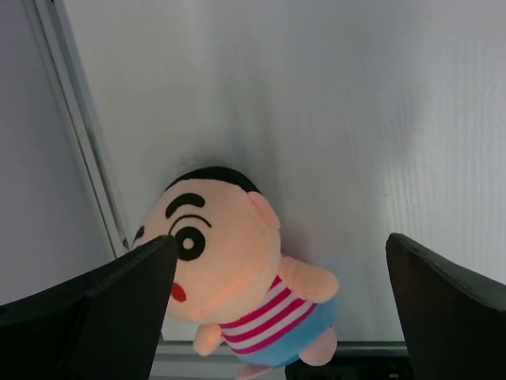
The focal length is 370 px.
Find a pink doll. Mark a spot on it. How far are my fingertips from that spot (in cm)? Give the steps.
Where the fingertips would meet: pixel (280, 243), depth ≈ 14.9 cm
Pink doll: pixel (255, 299), depth ≈ 25.4 cm
Ahead = object depth - fingertip depth = 25.4 - 14.9 = 10.5 cm
Right of the fingertips ≈ -1.6 cm
Down from the fingertips ≈ 5.1 cm
Distance = √(ahead² + right² + down²) = √(10.5² + (-1.6)² + 5.1²) = 11.8 cm
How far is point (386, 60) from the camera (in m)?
0.254
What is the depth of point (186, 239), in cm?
23.2
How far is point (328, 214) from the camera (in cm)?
29.9
